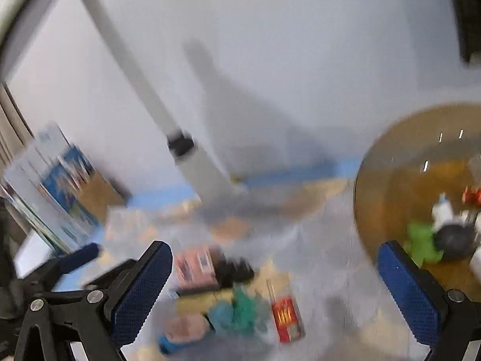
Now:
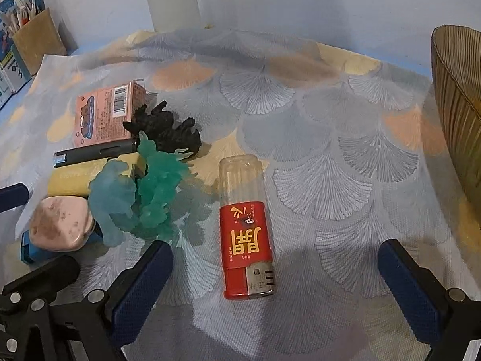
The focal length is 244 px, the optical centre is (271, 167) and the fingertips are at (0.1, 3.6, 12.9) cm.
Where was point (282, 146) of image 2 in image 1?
[297, 262]
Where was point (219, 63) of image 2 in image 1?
[249, 216]
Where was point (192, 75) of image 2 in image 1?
[235, 229]
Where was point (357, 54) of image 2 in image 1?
[330, 181]
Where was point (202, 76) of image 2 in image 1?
[241, 229]
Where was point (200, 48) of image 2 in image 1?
[236, 210]
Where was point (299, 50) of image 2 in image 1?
[294, 196]
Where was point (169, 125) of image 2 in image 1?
[234, 269]
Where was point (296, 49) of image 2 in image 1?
[293, 196]
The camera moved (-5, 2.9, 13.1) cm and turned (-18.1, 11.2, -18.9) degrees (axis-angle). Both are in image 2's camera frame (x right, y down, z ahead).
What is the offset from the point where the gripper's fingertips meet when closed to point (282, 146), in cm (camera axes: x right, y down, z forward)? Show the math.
In image 1: (297, 262)
Lens distortion: small
Without the rotation = (297, 262) rotated by (18.1, -11.2, 18.9) degrees = (231, 177)
Disparity in x = 231 − 282 = -51 px
Pixels from centre = 231 − 271 = -40 px
Depth = (focal length × move right − pixels from centre × move ahead) ÷ disparity = (244 × (-5) − (-40) × 13.1) ÷ (-51) = (-1220 − (-524)) ÷ (-51) = -696 ÷ (-51) = 13.6 cm
Right of the camera = (x − centre x) × depth ÷ focal length = (282 − 271) × 13.6 ÷ 244 = 0.6 cm
Down from the camera = (y − centre y) × depth ÷ focal length = (146 − 167) × 13.6 ÷ 244 = -1.2 cm
Offset = (right, down, depth) − fingertips = (0.6, -1.2, 13.6) − (0.1, 3.6, 12.9) = (0.5, -4.8, 0.7) cm
Between the fingers? no
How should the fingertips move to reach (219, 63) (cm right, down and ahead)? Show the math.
In image 1: (249, 216)
Lens distortion: too large to triangulate
Estimated depth ≈ 18.2 cm
Right of the camera ≈ -4.2 cm
Down from the camera ≈ -8.5 cm
Offset = (right, down, depth) − fingertips = (-4.2, -8.5, 18.2) − (0.1, 3.6, 12.9) = (-4.3, -12.1, 5.3) cm
Between the fingers? no
